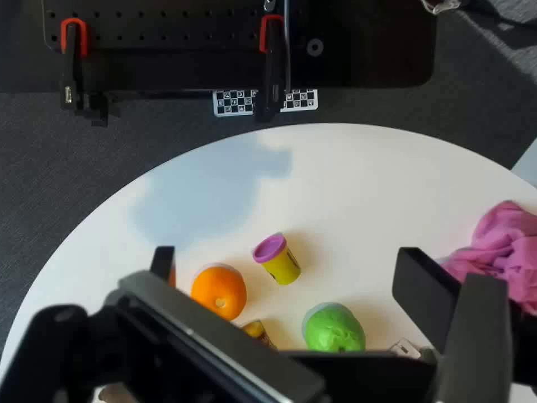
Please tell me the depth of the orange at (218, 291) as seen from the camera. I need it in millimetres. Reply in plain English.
The z-distance from the camera to the orange at (218, 291) is 538 mm.
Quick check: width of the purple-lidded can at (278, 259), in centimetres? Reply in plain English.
The true width of the purple-lidded can at (278, 259) is 4.1 cm.
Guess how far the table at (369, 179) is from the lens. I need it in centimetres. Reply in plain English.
In this image, the depth of the table at (369, 179) is roughly 55.5 cm.
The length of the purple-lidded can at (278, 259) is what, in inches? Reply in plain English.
The physical length of the purple-lidded can at (278, 259) comes to roughly 2.7 in.
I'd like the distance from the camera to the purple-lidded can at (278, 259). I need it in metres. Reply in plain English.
The distance between the lens and the purple-lidded can at (278, 259) is 0.535 m.
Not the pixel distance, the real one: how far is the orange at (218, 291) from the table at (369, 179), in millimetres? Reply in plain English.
The Euclidean distance from the orange at (218, 291) to the table at (369, 179) measures 252 mm.
